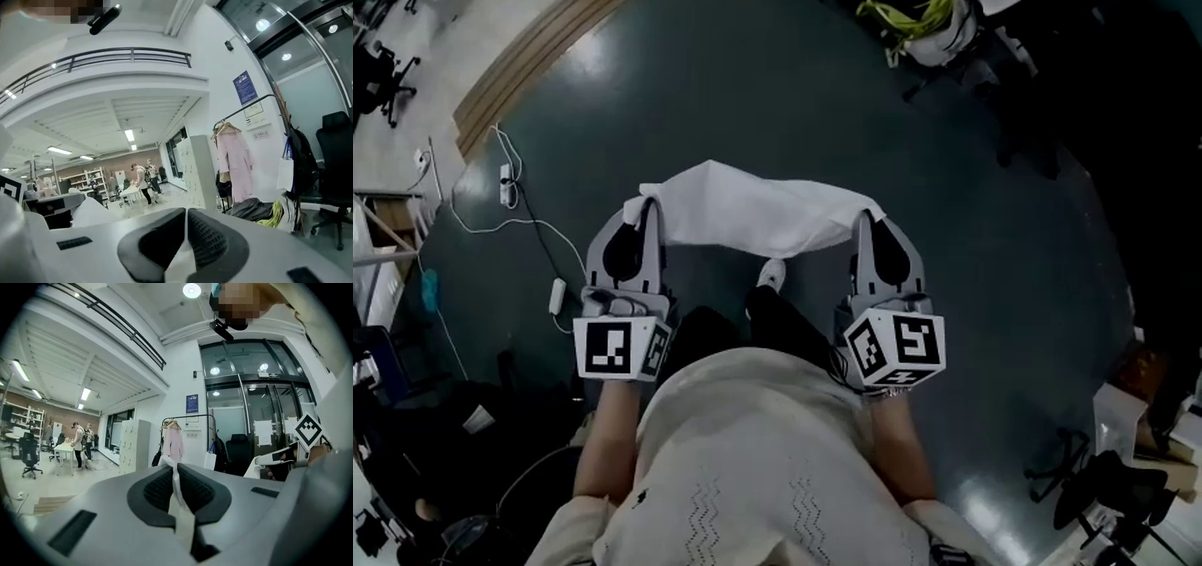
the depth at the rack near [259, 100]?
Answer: The range from the camera to the rack near [259, 100] is 3.0 feet.
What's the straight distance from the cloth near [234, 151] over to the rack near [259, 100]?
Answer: The distance of the cloth near [234, 151] from the rack near [259, 100] is about 2.2 feet.
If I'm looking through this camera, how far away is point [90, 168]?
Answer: Point [90, 168] sits 15.5 feet from the camera.
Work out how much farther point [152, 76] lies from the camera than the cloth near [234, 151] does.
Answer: Behind the cloth near [234, 151], at a greater camera distance, sits point [152, 76], by 1.7 feet.
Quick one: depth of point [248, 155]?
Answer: In camera coordinates, point [248, 155] has a depth of 4.3 feet.
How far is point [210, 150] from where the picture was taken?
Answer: The camera depth at point [210, 150] is 7.9 feet.
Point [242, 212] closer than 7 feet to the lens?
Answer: Yep.
